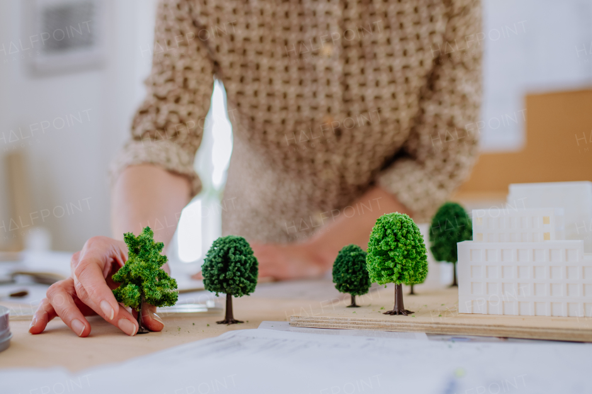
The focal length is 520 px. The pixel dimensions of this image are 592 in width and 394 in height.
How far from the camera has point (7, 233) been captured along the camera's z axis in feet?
10.1

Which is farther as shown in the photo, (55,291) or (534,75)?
(534,75)

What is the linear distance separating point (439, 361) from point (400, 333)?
12cm

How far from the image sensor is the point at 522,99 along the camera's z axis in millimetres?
2523

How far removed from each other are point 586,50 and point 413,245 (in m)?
2.26

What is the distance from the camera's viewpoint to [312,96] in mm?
1279

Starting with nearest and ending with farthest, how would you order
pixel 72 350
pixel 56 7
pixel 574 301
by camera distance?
1. pixel 72 350
2. pixel 574 301
3. pixel 56 7

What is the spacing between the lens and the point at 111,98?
10.1 ft

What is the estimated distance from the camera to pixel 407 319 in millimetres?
586

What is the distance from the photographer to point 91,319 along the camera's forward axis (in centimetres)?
64

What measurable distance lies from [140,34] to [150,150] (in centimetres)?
237

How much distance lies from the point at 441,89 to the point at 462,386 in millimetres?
980

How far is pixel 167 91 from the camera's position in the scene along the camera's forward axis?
1.08m

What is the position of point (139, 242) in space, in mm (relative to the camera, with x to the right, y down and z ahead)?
(-181, 52, 599)

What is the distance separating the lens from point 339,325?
23.3 inches

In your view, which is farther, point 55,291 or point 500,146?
point 500,146

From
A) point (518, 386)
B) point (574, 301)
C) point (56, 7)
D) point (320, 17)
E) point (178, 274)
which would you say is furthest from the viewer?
point (56, 7)

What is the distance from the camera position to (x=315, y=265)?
1111 mm

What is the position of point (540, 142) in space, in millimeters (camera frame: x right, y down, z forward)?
(1152, -257, 2485)

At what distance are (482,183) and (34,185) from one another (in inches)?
106

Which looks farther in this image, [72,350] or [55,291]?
[55,291]

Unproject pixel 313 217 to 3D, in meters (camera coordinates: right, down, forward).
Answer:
(0.05, 0.06, 1.52)

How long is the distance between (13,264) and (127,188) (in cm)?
60
